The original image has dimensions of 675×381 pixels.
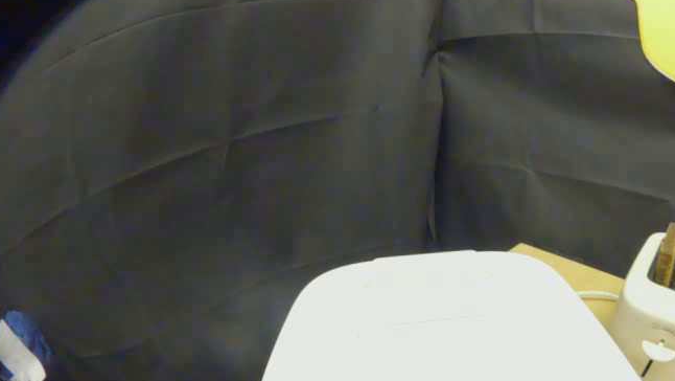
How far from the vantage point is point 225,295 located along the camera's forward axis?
2.214 ft

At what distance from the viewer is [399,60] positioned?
690 millimetres

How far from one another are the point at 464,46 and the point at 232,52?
1.596ft

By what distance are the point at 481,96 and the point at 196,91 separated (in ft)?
1.895

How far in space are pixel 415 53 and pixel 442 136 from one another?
239mm

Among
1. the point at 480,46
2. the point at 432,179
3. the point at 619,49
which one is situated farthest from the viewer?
the point at 432,179

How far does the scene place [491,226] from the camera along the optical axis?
70.2cm

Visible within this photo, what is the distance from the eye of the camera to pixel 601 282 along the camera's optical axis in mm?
423

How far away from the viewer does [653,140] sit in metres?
0.380

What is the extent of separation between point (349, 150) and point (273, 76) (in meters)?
0.242

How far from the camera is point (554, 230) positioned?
22.62 inches

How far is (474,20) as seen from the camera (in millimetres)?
632

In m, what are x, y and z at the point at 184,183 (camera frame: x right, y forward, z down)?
(-0.303, 0.611, -0.033)

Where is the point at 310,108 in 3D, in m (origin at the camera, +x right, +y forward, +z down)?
(-0.062, 0.665, -0.189)

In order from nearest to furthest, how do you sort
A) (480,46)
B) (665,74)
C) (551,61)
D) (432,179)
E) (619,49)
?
(665,74) < (619,49) < (551,61) < (480,46) < (432,179)

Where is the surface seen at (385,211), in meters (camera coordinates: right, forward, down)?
(0.108, 0.755, 0.055)

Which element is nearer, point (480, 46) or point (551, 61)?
point (551, 61)

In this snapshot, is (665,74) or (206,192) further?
(206,192)

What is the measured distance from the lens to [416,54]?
27.45 inches

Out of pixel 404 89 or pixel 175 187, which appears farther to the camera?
pixel 404 89

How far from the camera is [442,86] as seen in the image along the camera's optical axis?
0.738 m

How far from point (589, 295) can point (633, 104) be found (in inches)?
15.90

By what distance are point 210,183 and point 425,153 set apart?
18.59 inches
